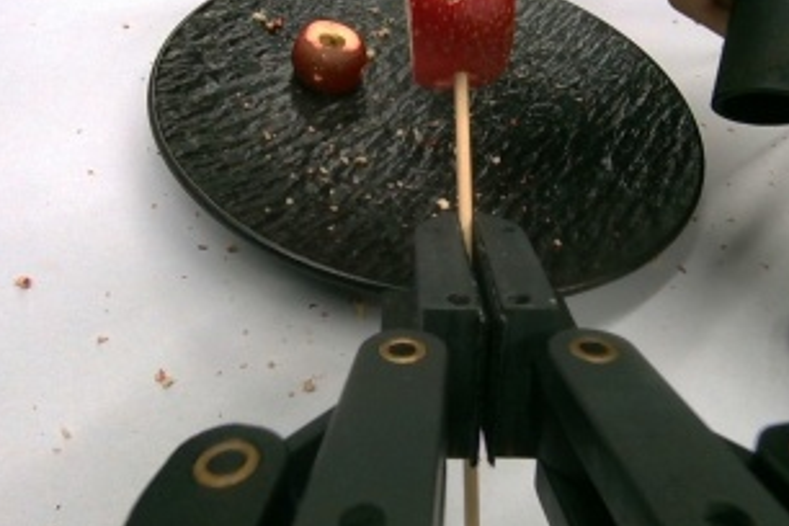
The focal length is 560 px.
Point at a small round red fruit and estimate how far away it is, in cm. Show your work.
Position in the image: (328, 45)
Endpoints: (294, 45), (365, 69)
Apparent size = √((365 - 294)² + (69 - 45)²) = 75 px
True size ≈ 2.9 cm
Depth = focal length · true size / apparent size = 560 · 2.9 / 75 = 21.7 cm
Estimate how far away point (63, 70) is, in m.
0.229
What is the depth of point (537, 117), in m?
0.233
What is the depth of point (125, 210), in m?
0.185
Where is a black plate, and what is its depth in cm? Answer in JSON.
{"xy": [318, 171], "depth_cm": 19.2}
